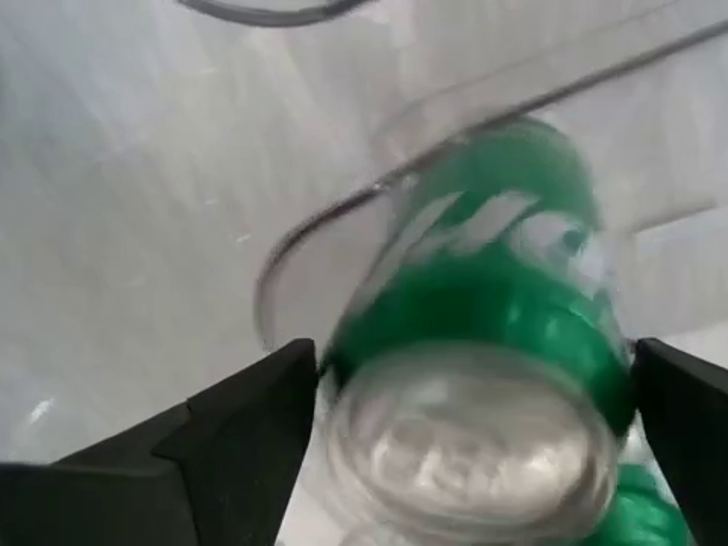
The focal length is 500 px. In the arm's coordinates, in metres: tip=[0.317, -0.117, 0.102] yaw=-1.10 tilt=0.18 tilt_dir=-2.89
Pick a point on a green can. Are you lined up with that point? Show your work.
Green can: pixel (486, 408)
Where the gripper would land: (481, 359)
Gap right in the picture ~ 0.001 m
Gap up in the picture ~ 0.000 m
Picture right, in the arm's axes = (cos(yaw), sin(yaw)) = (cos(-1.10), sin(-1.10)) = (0.454, -0.891)
Picture up, in the arm's axes = (-sin(yaw), cos(yaw)) = (0.891, 0.454)
Move = gap right * picture right + gap up * picture up = 0.001 * (0.454, -0.891) + 0.000 * (0.891, 0.454) = (0.000, -0.001) m
Target = tip + move = (0.317, -0.117) + (0.000, -0.001) = (0.317, -0.118) m
Distance to move = sqrt(0.000**2 + (-0.001)**2) = 0.001 m
Lined up (within 0.02 m)? 0.001 < 0.02, so yes
